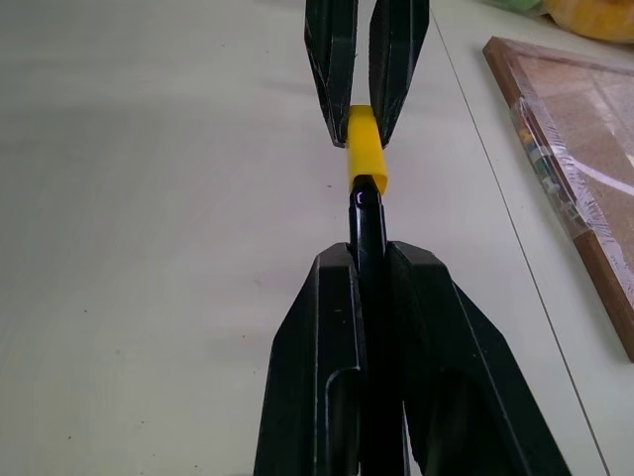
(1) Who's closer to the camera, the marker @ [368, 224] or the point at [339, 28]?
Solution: The marker @ [368, 224].
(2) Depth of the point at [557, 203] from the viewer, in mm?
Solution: ~314 millimeters.
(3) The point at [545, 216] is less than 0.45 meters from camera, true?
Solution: Yes.
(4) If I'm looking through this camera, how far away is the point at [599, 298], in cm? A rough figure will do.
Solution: ~28 centimeters.
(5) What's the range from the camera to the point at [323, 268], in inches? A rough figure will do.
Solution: ~3 inches.
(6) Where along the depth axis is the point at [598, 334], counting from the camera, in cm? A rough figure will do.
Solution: ~27 centimeters.
